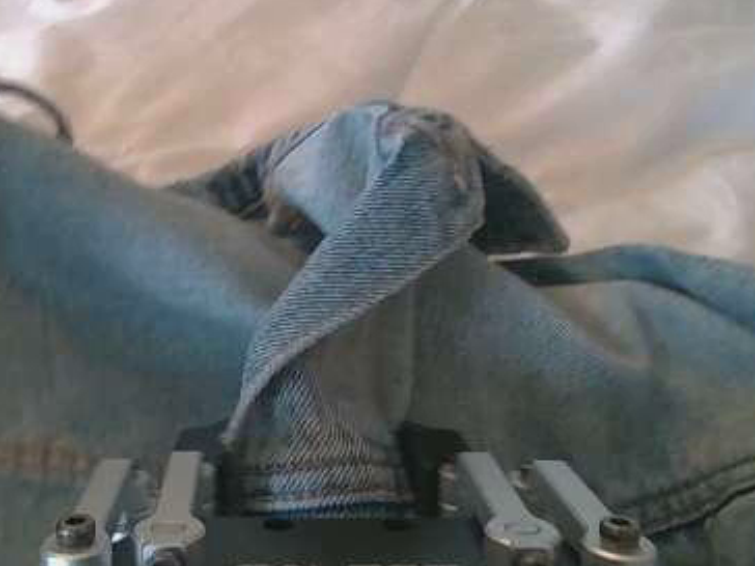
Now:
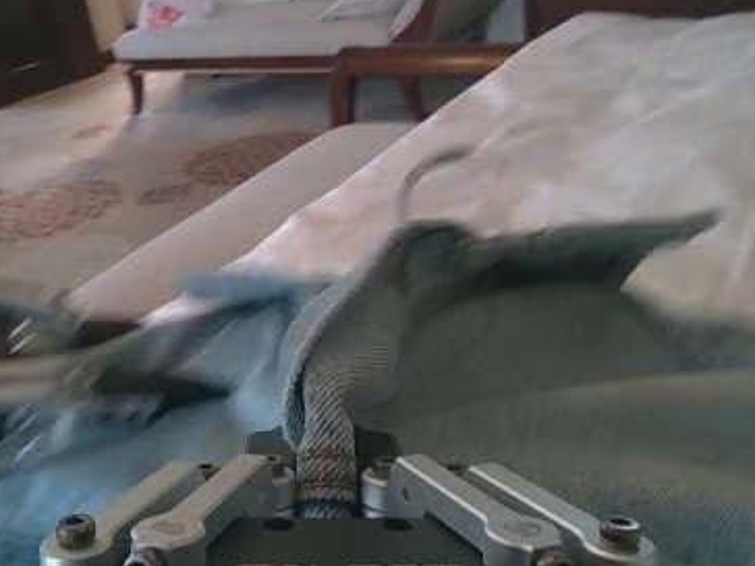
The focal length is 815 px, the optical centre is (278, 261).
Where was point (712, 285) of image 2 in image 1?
[439, 9]
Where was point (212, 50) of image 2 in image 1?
out of view
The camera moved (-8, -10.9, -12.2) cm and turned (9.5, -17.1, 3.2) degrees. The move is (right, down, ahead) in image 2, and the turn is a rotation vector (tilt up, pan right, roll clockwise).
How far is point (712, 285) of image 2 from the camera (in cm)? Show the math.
Match in image 1: (439, 9)
Lens distortion: small
Without the rotation = (439, 9) rotated by (-9.5, 17.1, -3.2) degrees = (692, 117)
Parallax in y = 117 - 285 = -168 px
Pixels from centre = 117 - 261 = -144 px
Depth = (focal length * move down - pixels from centre * move ahead) / parallax = (815 * (-10.9) - (-144) * (-12.2)) / (-168) = (-8883.5 - 1756.8) / (-168) = -10640.3 / (-168) = 63.3 cm
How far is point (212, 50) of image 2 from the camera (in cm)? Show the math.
Match in image 1: out of view, so can't triangulate
Depth: about 355.7 cm
